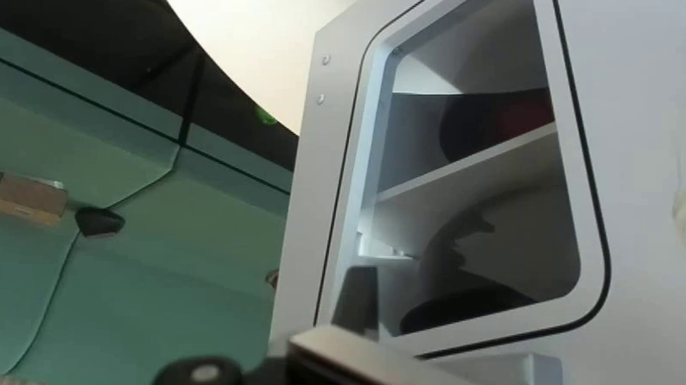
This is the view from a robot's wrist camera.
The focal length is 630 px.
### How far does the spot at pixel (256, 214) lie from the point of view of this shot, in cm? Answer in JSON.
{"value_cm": 172.5}

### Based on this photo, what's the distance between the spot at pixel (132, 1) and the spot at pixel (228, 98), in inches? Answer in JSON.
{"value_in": 13.2}

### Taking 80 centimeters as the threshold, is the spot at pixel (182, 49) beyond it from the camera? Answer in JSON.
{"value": true}

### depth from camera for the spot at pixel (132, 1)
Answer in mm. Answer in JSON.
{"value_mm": 1582}

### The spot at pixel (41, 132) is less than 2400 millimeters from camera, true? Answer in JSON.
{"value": true}

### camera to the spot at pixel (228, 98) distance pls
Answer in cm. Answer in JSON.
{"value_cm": 178.3}

